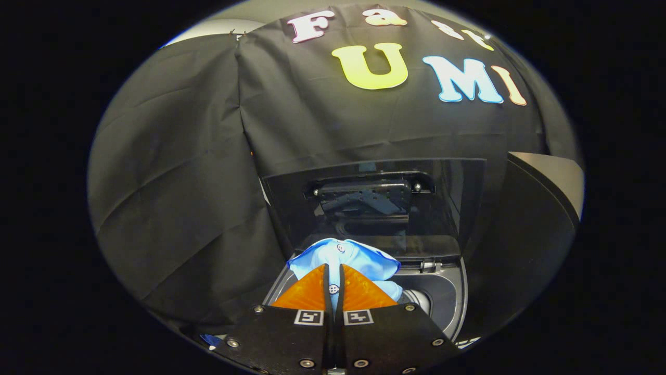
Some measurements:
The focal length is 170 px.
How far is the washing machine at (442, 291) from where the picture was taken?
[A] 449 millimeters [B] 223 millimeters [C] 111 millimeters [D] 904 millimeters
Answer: [B]
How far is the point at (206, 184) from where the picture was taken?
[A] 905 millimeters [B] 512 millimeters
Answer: [B]
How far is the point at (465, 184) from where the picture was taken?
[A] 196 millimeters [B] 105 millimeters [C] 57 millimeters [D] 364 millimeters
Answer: [A]
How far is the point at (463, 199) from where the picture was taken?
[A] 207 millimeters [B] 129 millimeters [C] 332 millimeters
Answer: [A]
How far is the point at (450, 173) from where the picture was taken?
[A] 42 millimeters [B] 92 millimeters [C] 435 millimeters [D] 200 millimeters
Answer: [D]
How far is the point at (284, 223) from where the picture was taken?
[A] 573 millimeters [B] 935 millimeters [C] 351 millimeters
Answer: [C]
